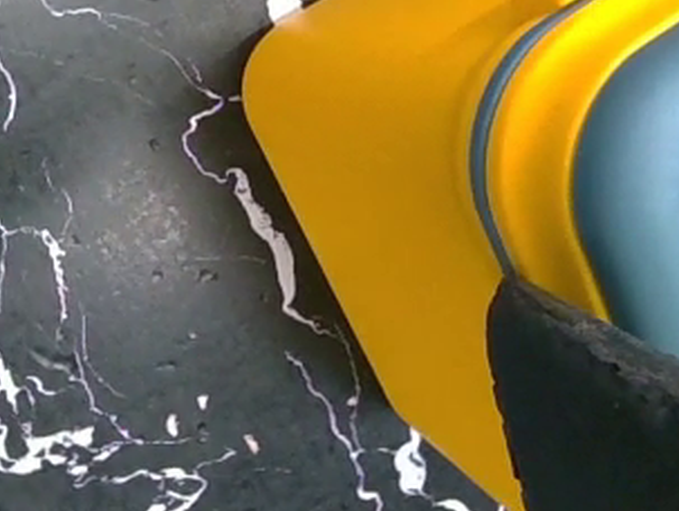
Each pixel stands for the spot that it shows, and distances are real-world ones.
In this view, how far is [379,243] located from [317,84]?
4.0 cm

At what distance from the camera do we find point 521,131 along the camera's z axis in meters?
0.14

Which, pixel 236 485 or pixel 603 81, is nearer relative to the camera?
pixel 603 81

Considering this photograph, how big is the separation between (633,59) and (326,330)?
6.93 inches

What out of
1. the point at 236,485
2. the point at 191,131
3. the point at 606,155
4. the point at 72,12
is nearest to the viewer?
the point at 606,155

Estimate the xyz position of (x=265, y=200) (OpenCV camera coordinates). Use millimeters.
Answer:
(-23, -17, 268)

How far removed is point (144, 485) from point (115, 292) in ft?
0.21

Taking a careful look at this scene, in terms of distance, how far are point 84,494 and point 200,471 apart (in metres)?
0.04

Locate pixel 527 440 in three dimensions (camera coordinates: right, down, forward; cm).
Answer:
(2.7, 2.7, 13.6)

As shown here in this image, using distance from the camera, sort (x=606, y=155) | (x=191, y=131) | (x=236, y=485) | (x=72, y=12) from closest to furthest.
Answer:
(x=606, y=155)
(x=72, y=12)
(x=191, y=131)
(x=236, y=485)

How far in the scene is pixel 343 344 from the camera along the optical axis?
0.967ft

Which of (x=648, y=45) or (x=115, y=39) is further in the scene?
(x=115, y=39)

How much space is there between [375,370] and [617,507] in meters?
0.20

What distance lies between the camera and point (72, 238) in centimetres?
24.3

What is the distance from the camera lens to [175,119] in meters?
0.25

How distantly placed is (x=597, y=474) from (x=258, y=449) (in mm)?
192

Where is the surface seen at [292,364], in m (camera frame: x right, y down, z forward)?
(-0.016, 0.035, 0.287)

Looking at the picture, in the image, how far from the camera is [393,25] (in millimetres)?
193

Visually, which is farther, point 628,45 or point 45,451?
point 45,451

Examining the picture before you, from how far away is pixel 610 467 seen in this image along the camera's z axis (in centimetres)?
10.7

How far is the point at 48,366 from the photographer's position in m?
0.25

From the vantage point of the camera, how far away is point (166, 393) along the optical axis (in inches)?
10.62

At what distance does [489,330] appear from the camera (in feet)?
0.50
